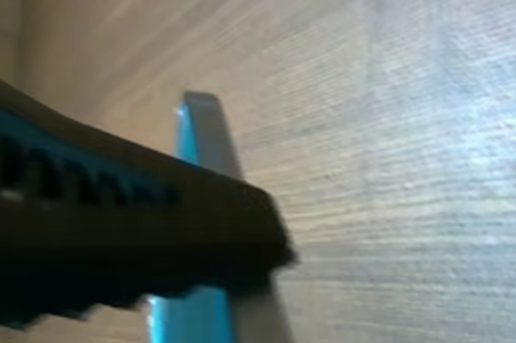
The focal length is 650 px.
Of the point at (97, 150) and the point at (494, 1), the point at (494, 1) is lower.
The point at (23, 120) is 16 cm above the table.
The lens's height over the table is 19 cm.
